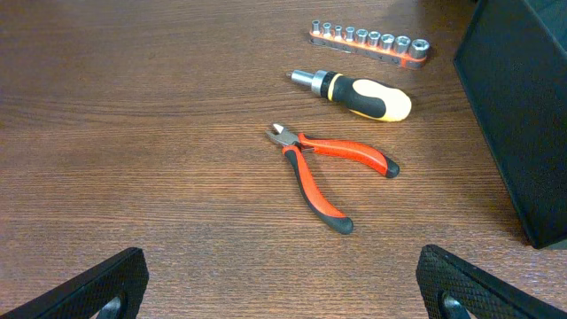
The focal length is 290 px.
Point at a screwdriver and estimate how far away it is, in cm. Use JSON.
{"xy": [370, 98], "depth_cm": 22.9}
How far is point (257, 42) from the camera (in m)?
0.328
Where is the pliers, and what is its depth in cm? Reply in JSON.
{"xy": [351, 150], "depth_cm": 22.3}
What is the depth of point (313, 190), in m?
0.207
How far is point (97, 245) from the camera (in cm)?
21.8
